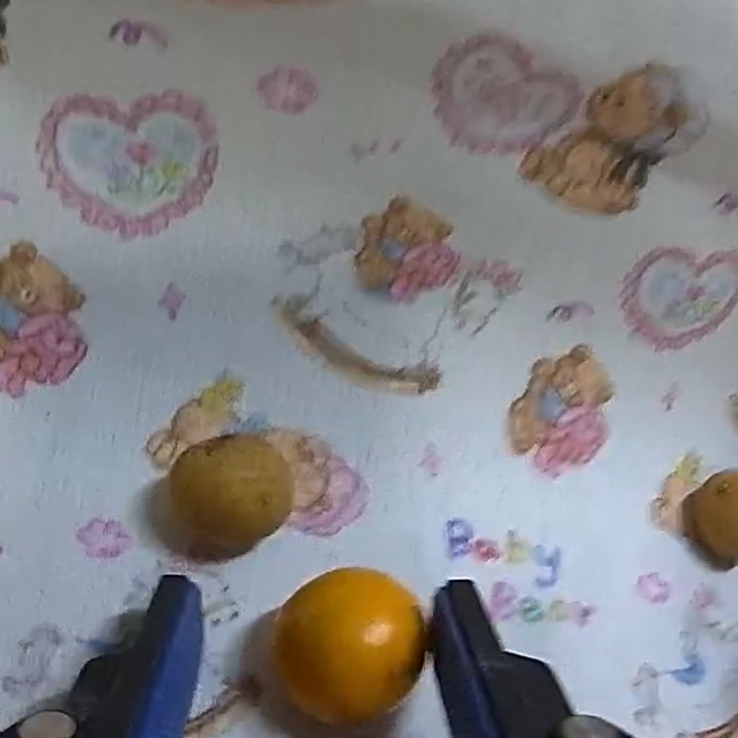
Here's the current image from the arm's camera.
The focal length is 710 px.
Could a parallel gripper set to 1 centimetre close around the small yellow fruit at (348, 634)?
No

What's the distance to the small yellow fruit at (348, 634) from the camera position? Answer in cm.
The estimated depth of the small yellow fruit at (348, 634) from the camera is 11.4 centimetres.

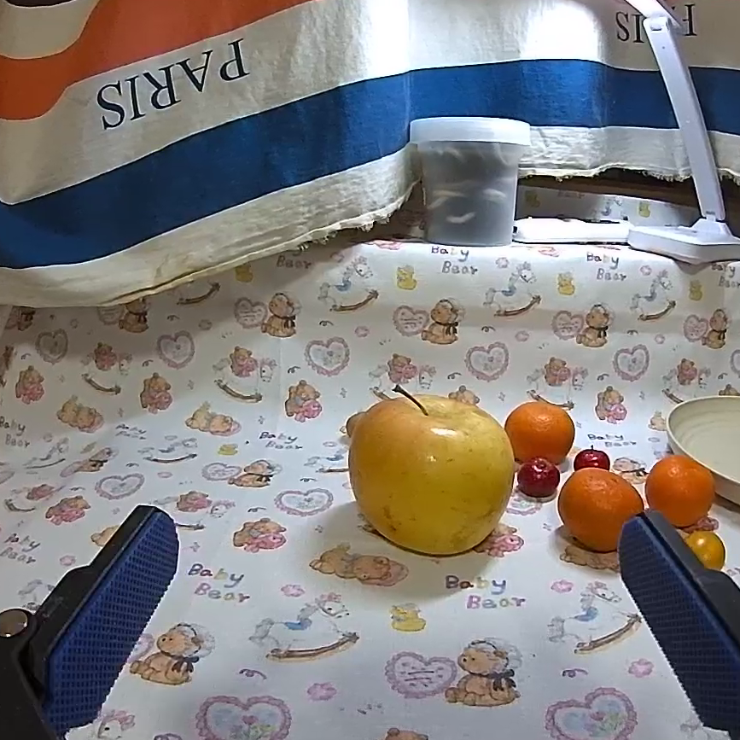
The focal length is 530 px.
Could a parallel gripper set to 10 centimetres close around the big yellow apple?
Yes

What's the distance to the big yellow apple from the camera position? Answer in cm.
The estimated depth of the big yellow apple from the camera is 24.5 centimetres.

